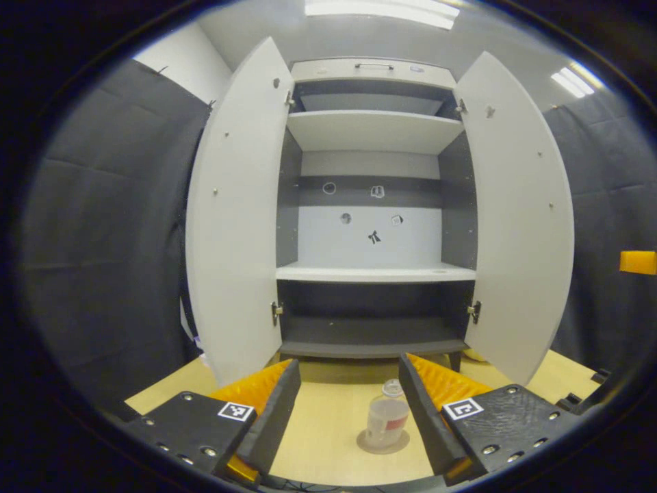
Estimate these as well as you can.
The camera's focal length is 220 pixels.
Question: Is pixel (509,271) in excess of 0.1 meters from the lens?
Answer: yes

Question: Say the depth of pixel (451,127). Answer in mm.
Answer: 466

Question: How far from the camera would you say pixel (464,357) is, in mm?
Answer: 511

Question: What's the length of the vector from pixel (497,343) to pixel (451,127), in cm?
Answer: 63.7

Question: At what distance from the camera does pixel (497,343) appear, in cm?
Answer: 29.7

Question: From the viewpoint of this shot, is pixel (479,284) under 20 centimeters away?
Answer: no

